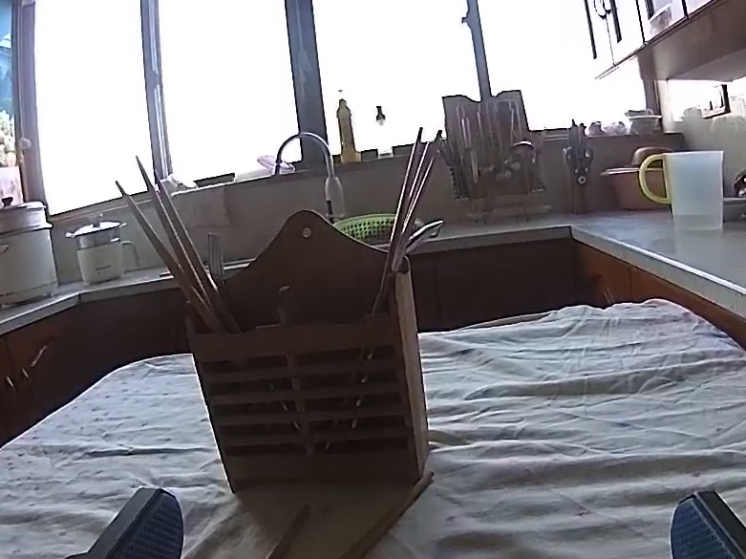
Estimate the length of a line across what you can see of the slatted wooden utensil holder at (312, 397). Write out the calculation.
Actual size ≈ 19.4 cm
Edge pixels: (290, 217), (321, 485)
Size in the image = √((321 − 290)² + (485 − 217)²) = 270 px
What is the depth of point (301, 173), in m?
1.968
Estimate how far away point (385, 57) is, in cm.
207.6
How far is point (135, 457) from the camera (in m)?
0.466
